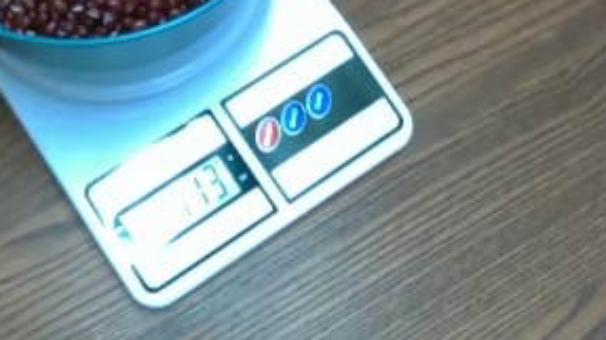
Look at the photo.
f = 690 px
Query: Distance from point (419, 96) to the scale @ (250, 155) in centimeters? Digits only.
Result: 9.5
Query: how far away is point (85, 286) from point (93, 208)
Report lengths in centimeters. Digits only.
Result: 3.8
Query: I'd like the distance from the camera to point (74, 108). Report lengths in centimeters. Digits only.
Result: 30.0
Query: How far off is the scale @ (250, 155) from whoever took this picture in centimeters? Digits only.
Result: 31.2
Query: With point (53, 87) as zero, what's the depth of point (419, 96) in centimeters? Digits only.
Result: 6.3
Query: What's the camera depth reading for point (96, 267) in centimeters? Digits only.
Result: 30.4
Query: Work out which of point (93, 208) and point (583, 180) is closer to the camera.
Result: point (93, 208)
